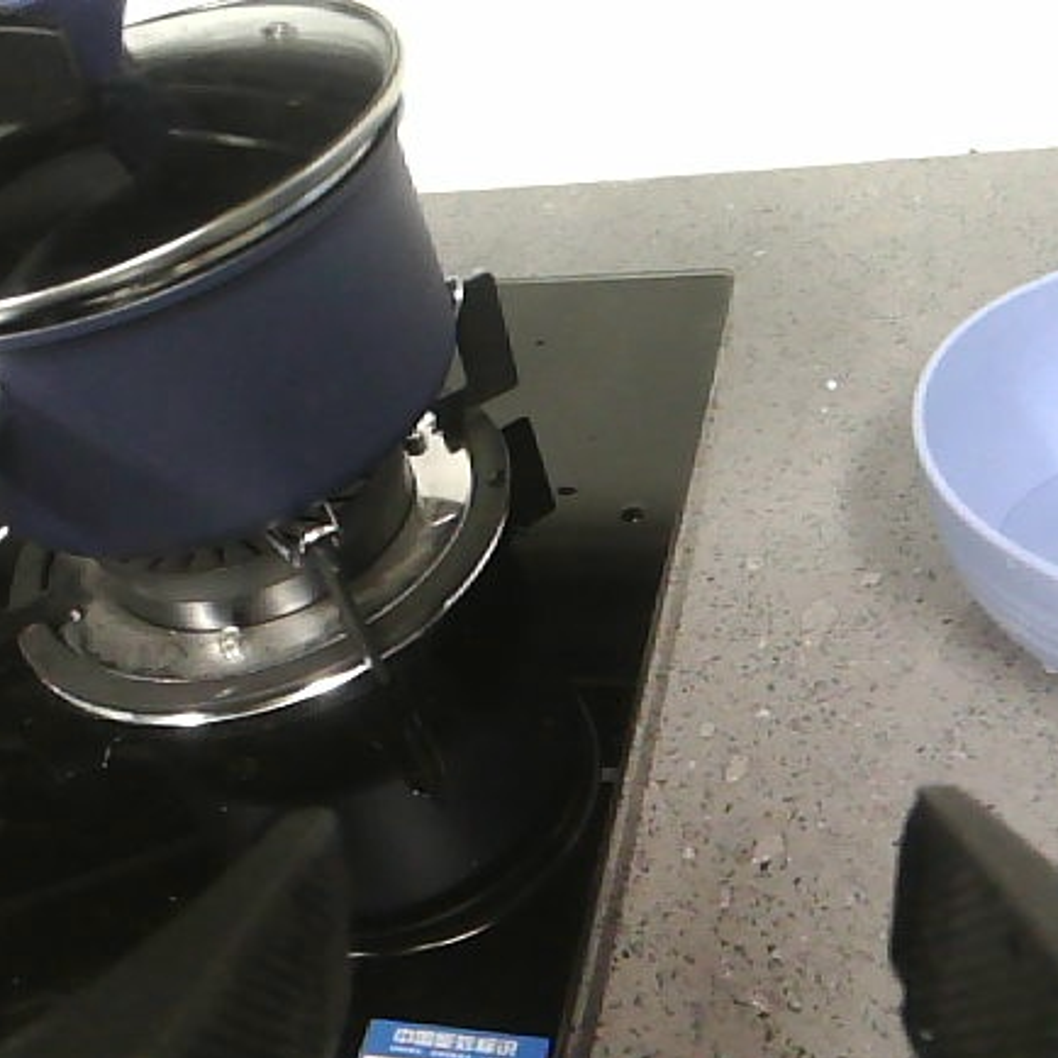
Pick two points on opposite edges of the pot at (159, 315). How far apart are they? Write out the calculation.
True size ~ 12.0 cm
Edges: (81, 111), (175, 548)
Apparent size = sqrt((175 - 81)**2 + (548 - 111)**2) = 447 px
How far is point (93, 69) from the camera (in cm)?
32.4
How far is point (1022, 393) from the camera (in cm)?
36.6
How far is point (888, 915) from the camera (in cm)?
29.4
